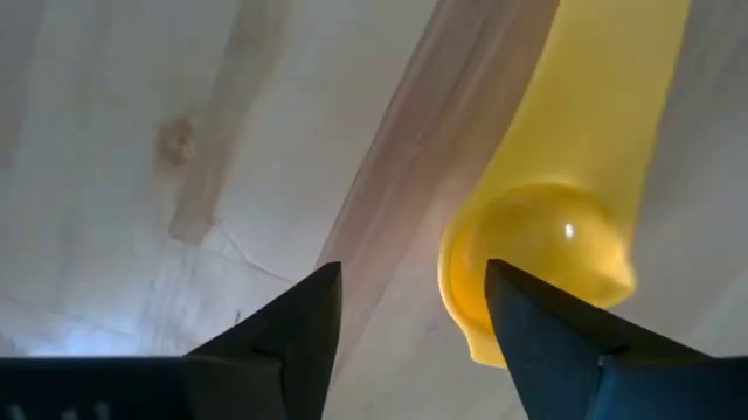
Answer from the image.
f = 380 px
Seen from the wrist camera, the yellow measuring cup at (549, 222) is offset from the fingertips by 0.042 m to the right.
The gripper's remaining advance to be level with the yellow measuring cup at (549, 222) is 0.010 m.
